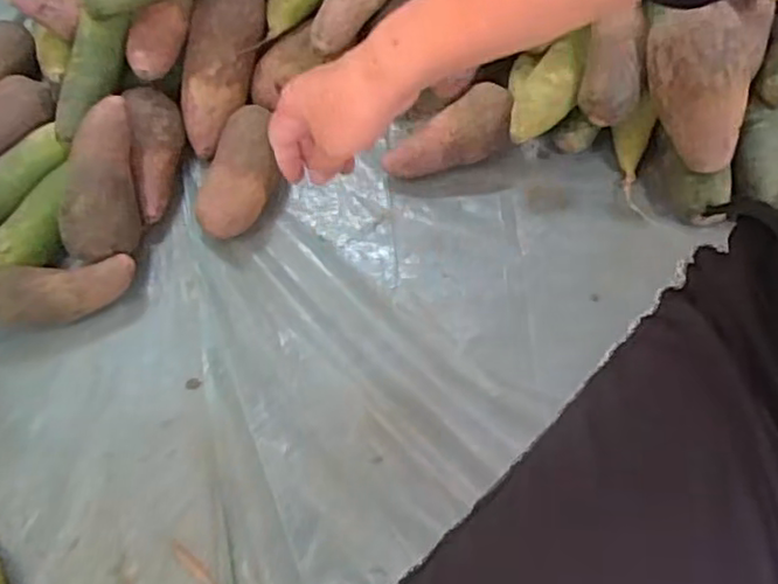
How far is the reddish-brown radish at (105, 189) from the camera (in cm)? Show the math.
Opposite edges: (107, 96), (126, 254)
Real size ≈ 15.3 cm
Size in pixels = sqrt((126 - 107)^2 + (254 - 96)^2) = 159 px
Focal length ≈ 720 px
Distance = focal length * real size / size in pixels = 720 * 15.3 / 159 = 69.3 cm
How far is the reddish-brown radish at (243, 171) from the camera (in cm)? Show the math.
Opposite edges: (269, 111), (214, 238)
Real size ≈ 14.0 cm
Size in pixels = sqrt((269 - 214)^2 + (238 - 111)^2) = 138 px
Distance = focal length * real size / size in pixels = 720 * 14.0 / 138 = 73.0 cm
